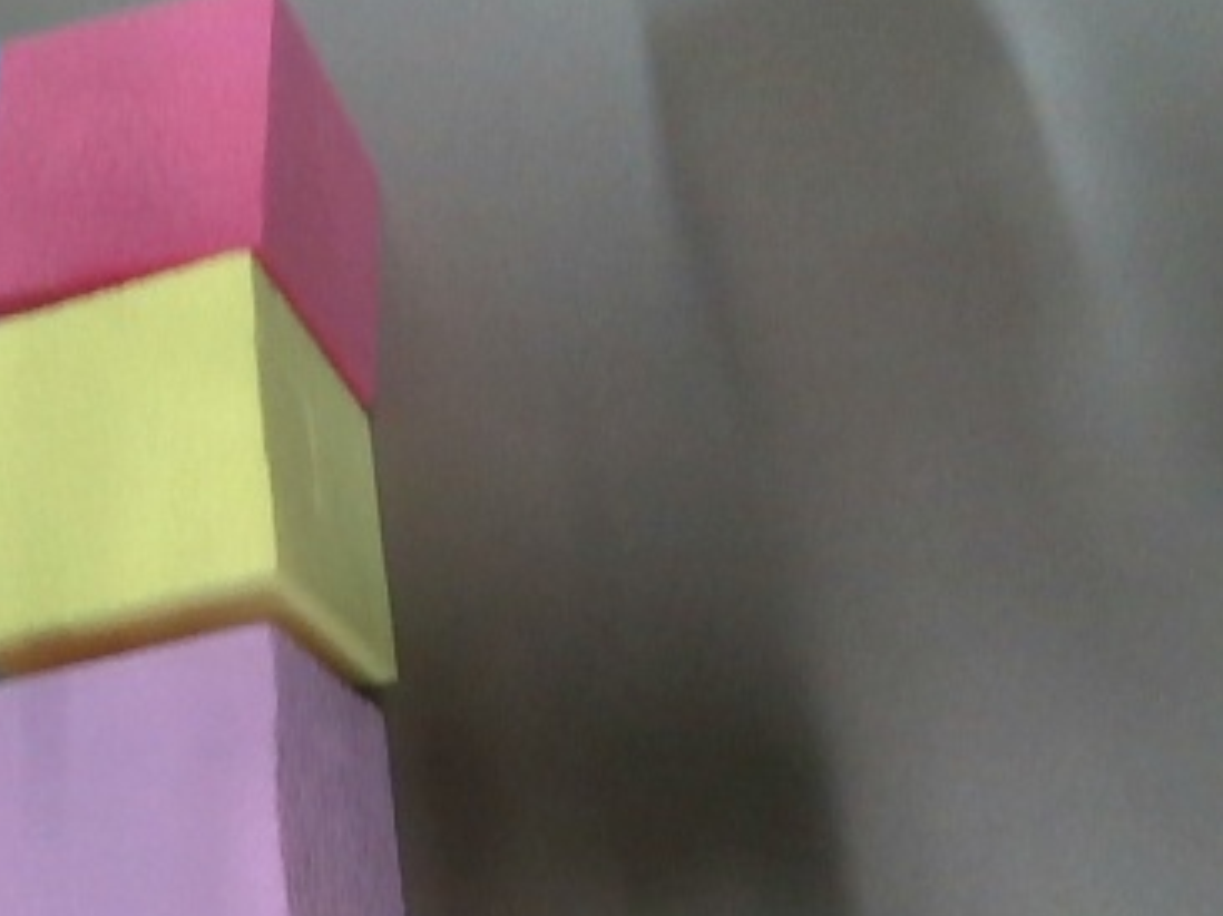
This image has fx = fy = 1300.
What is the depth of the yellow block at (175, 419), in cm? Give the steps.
Real span: about 6.3 cm
Edge pixels: (171, 637), (178, 272)
Span in pixels = sqrt((178 - 171)^2 + (637 - 272)^2) = 365 px
Distance = focal length * real span / span in pixels = 1300 * 6.3 / 365 = 22.4 cm
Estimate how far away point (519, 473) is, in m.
0.262
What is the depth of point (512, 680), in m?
0.249
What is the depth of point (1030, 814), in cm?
21.7
